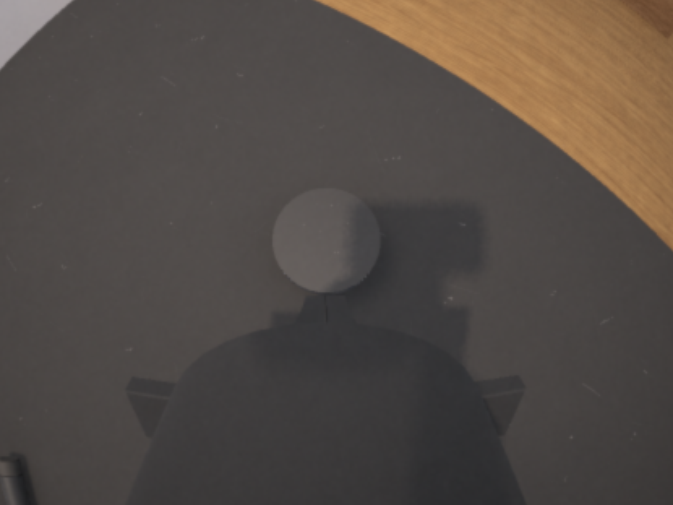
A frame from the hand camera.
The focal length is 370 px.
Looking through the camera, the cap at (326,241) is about 18.8 cm away.
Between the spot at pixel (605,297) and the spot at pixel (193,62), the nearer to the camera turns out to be the spot at pixel (605,297).
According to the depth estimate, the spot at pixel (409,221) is 20.4 cm from the camera.
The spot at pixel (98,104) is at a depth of 21.7 cm.
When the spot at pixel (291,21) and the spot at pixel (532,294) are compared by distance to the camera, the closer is the spot at pixel (532,294).
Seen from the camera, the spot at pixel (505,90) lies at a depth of 128.1 cm.
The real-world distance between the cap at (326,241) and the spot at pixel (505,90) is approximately 143.1 cm.
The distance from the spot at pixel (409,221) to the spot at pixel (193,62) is 18.5 cm.
